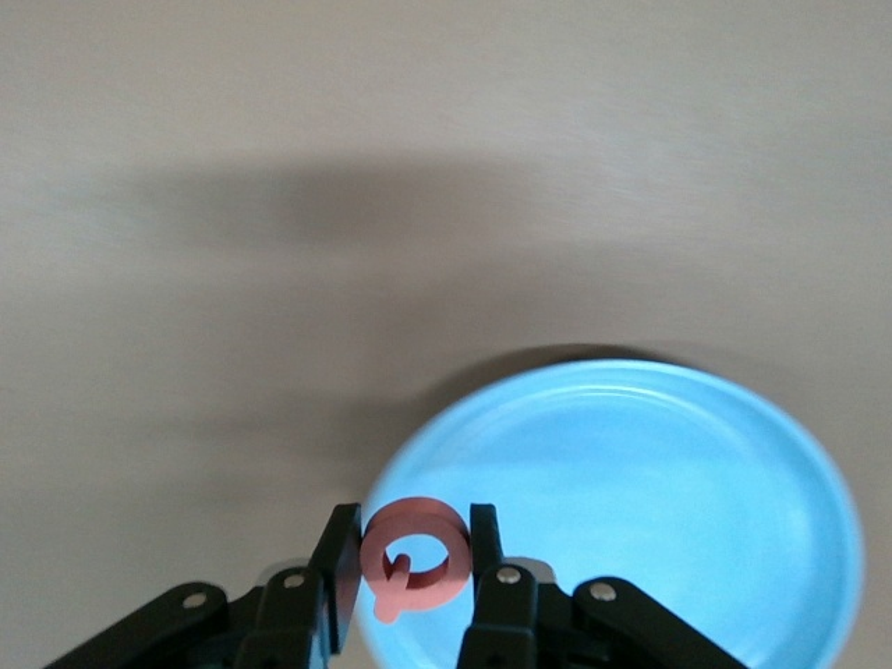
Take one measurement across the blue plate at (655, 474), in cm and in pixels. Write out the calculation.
Real size ≈ 17.2 cm
Opposite edges: (448, 409), (862, 572)
Apparent size = sqrt((862 - 448)^2 + (572 - 409)^2) = 445 px
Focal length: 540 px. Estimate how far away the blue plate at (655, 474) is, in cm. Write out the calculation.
Depth = focal length * real size / apparent size = 540 * 17.2 / 445 = 20.9 cm
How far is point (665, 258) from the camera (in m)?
0.208
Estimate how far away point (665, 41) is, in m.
0.189
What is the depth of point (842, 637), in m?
0.215
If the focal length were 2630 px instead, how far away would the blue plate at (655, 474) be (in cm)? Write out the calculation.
Depth = focal length * real size / apparent size = 2630 * 17.2 / 445 = 101.7 cm
